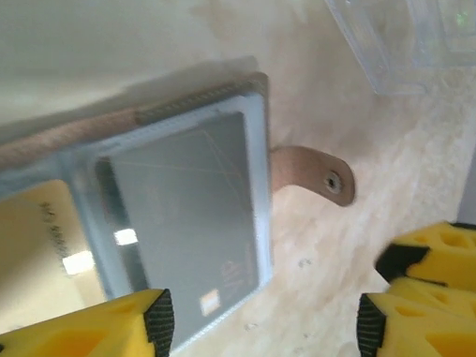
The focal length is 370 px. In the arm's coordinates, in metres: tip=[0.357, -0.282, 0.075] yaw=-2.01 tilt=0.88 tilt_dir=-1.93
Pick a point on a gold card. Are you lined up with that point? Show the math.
Gold card: at (32, 269)
Where the gripper would land if lowered straight down: (151, 240)
Error right in the image ≈ -0.036 m
Error up in the image ≈ 0.008 m, ignoring height (the point only appears below the landing spot because of the viewpoint)
Image right, in the arm's axes = (cos(yaw), sin(yaw)) = (cos(-2.01), sin(-2.01)) = (-0.425, -0.905)
Image up, in the arm's axes = (-sin(yaw), cos(yaw)) = (0.905, -0.425)
Move = error right × image right + error up × image up = -0.036 × (-0.425, -0.905) + 0.008 × (0.905, -0.425) = (0.023, 0.029) m
Target = tip + move = (0.357, -0.282) + (0.023, 0.029) = (0.380, -0.253) m
Length of the move = √(0.023² + 0.029²) = 0.037 m
Lined up (within 0.02 m)? 0.037 ≥ 0.02, so no
